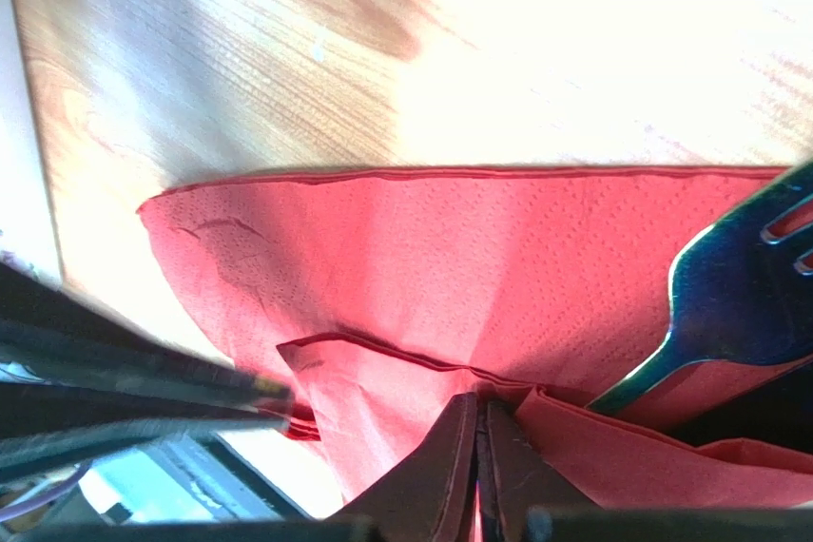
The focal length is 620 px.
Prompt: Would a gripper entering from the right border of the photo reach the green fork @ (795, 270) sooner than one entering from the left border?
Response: yes

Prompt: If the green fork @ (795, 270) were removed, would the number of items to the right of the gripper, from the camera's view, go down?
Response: yes

